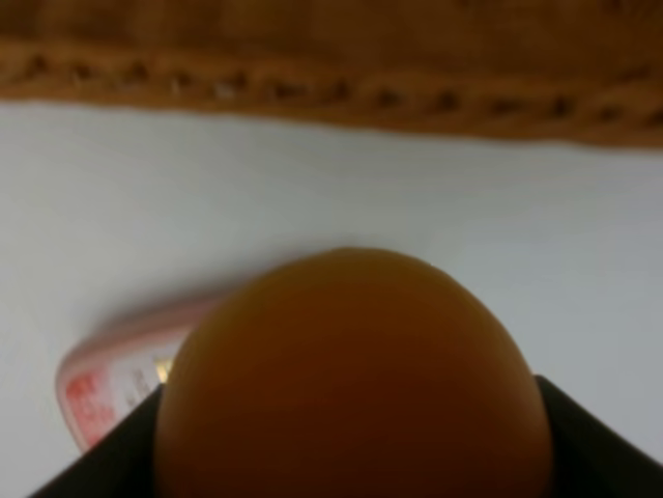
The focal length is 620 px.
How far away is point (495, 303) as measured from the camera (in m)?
0.253

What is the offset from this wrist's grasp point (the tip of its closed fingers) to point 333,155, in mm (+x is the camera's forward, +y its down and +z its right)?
(116, -68, -3)

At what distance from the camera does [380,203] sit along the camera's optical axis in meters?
0.241

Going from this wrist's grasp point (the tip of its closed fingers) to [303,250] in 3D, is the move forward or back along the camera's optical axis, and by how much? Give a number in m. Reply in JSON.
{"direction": "forward", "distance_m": 0.124}

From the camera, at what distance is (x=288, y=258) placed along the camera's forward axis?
0.801ft

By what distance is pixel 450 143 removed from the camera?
0.777 ft

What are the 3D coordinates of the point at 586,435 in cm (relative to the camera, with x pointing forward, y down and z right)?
(10.8, 3.1, 4.4)

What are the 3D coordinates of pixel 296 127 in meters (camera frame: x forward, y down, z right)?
(0.232, -0.047, -0.012)

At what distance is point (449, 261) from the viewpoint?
0.248 m

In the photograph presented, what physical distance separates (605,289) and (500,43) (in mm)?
112

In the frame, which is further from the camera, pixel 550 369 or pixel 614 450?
pixel 550 369

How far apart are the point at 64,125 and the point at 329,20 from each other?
0.103 meters

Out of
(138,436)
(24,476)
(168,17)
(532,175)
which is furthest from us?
(532,175)

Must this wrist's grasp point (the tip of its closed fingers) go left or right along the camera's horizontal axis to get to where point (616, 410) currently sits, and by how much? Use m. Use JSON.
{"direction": "right", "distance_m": 0.041}

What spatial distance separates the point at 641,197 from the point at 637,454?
0.182m

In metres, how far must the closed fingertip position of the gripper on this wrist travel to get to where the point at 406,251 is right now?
0.133

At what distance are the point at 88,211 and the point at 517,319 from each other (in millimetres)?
173

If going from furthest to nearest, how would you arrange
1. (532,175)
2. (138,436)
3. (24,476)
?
(532,175)
(138,436)
(24,476)

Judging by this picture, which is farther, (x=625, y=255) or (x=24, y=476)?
(x=625, y=255)

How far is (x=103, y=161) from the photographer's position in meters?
0.231

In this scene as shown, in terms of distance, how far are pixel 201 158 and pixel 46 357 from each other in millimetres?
101

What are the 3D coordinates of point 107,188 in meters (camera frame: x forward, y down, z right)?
(0.234, -0.024, -0.083)

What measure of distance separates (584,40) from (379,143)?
3.00 inches

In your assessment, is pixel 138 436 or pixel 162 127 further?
pixel 162 127

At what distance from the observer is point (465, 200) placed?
24.2 cm

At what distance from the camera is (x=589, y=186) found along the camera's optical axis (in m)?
0.244

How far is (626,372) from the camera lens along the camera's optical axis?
0.264 m
